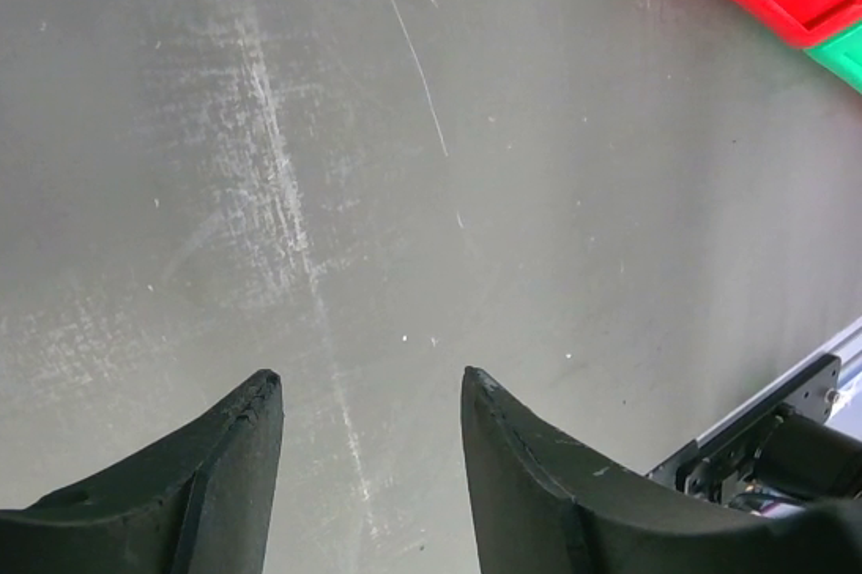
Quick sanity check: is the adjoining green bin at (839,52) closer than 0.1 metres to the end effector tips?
Nope
